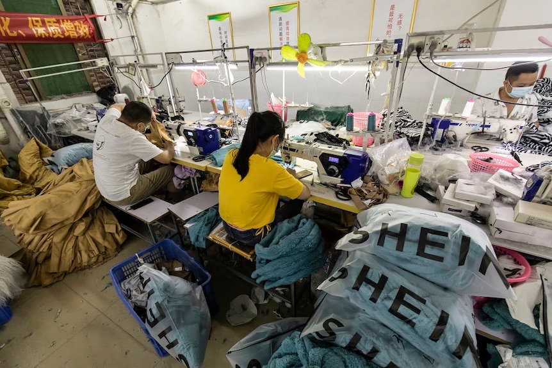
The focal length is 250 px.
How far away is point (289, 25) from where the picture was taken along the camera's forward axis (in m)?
4.48

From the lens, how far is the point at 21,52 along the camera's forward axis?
406 centimetres

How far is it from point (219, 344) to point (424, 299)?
59.9 inches

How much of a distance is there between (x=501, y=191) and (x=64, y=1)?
21.6ft

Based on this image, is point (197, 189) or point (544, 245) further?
point (197, 189)

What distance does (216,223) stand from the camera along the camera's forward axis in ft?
7.20

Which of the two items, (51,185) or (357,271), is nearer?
(357,271)

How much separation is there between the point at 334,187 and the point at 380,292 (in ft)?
2.86

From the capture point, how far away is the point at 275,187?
5.24 ft

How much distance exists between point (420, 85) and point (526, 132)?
1794mm

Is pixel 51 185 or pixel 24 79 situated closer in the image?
pixel 51 185

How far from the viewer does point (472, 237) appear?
1013 mm

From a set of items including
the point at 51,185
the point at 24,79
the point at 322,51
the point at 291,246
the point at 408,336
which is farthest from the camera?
the point at 24,79

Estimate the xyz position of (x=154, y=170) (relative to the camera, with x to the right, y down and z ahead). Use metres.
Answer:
(-1.38, -0.15, 2.82)

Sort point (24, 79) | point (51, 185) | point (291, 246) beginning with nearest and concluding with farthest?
point (291, 246) < point (51, 185) < point (24, 79)

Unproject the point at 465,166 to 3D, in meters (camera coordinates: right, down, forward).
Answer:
(1.30, -0.12, 1.70)

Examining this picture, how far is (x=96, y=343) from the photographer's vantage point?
6.29 feet

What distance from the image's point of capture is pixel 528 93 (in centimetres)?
229

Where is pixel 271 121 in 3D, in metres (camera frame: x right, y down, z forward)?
(-0.03, -0.39, 1.56)

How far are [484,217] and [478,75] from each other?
3.22 meters

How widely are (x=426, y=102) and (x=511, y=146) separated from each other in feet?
6.62

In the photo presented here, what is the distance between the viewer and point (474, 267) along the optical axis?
3.32ft

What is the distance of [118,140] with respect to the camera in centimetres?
225
